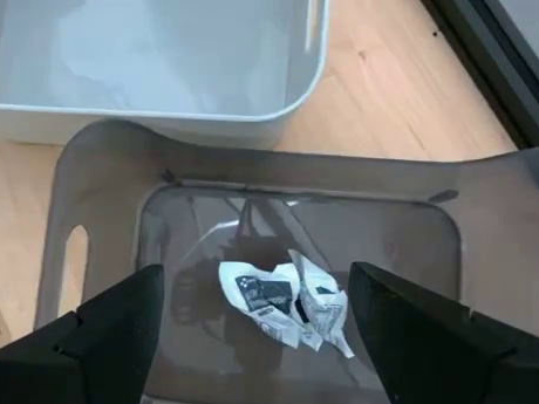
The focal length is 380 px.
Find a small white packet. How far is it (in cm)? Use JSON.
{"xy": [322, 296], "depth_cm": 18.1}
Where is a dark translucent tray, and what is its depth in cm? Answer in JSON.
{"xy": [465, 226], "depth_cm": 19.5}
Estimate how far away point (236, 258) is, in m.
0.210
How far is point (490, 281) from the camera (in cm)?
18.1
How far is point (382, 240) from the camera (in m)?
0.203
